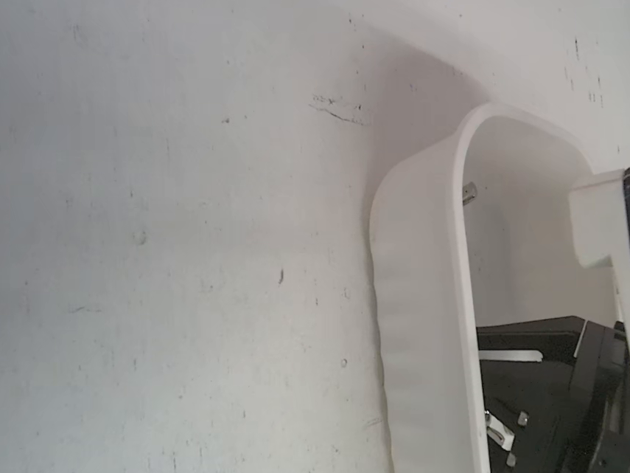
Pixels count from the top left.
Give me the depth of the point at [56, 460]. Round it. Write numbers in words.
six inches
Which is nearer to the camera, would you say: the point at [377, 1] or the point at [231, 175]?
the point at [231, 175]
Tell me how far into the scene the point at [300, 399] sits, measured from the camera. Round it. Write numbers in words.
eight inches
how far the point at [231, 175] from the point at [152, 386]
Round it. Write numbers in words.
three inches
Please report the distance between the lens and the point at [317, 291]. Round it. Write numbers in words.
eight inches
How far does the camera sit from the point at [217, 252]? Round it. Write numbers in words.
eight inches
